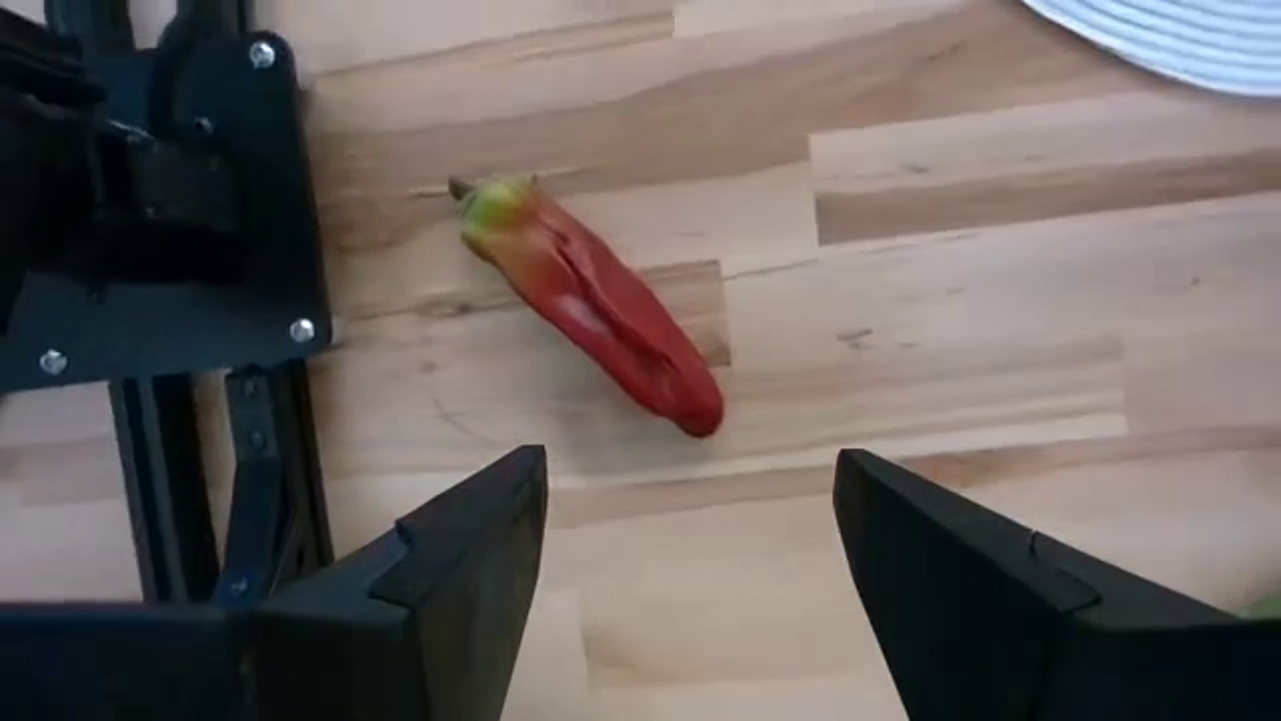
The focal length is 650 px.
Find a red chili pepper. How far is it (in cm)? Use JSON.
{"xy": [553, 259], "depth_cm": 24.0}
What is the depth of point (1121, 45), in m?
0.243
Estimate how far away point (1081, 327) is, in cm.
25.3
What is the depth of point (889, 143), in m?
0.253
